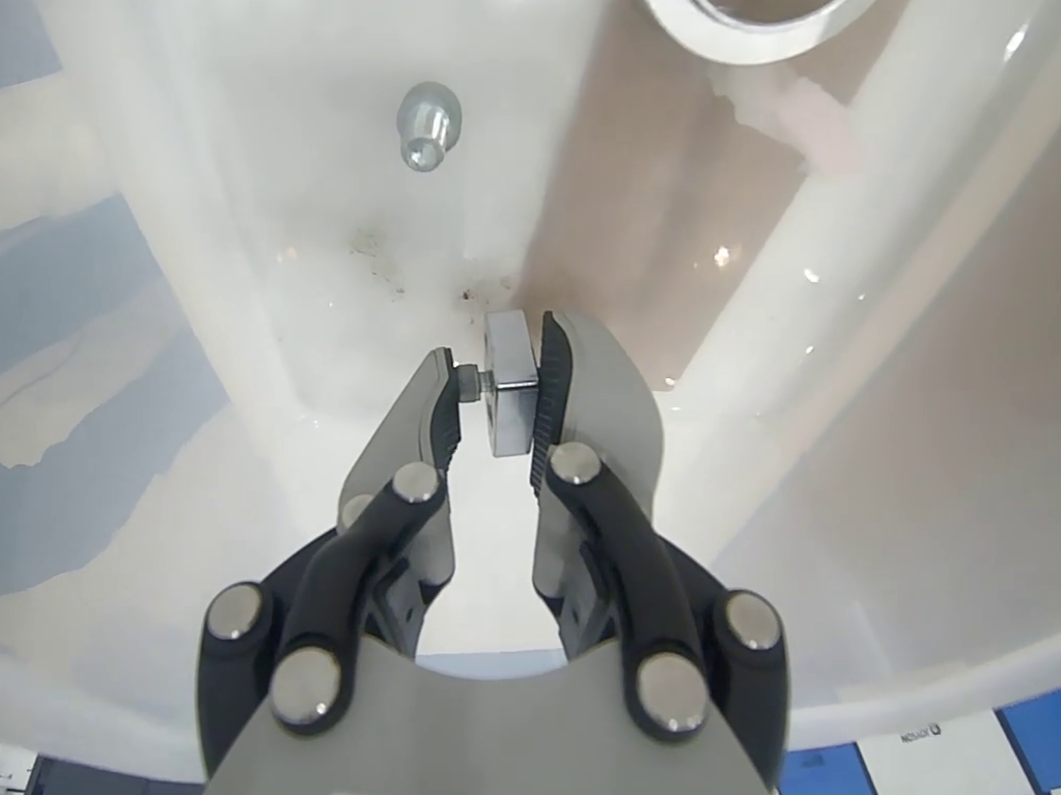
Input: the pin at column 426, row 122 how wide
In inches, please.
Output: It's about 0.5 in across.
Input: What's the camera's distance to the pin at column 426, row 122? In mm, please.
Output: Somewhere near 98 mm.
